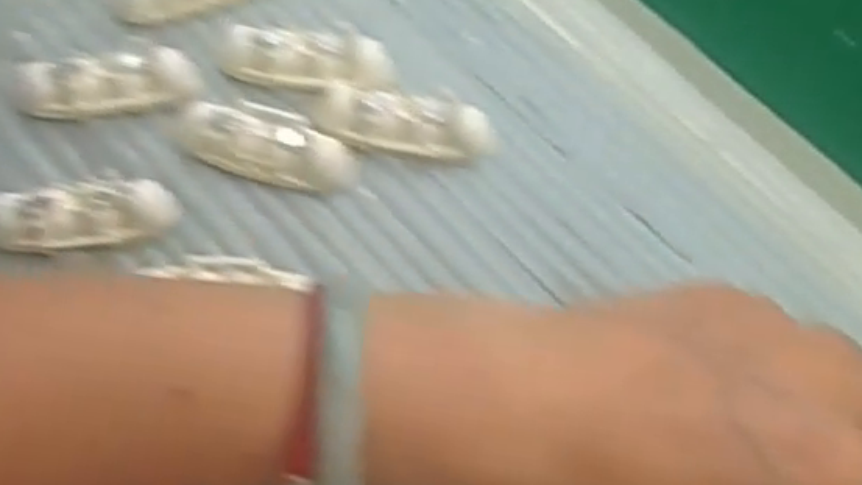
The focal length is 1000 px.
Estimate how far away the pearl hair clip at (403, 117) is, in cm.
37.1
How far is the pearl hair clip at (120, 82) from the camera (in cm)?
37.6
